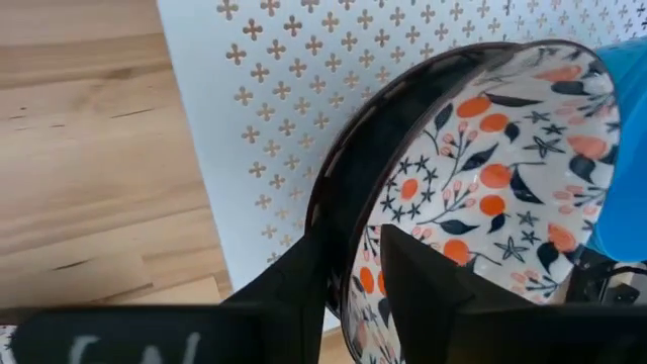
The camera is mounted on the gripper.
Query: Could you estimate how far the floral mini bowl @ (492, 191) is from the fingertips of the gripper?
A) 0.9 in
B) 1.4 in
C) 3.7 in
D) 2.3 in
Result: C) 3.7 in
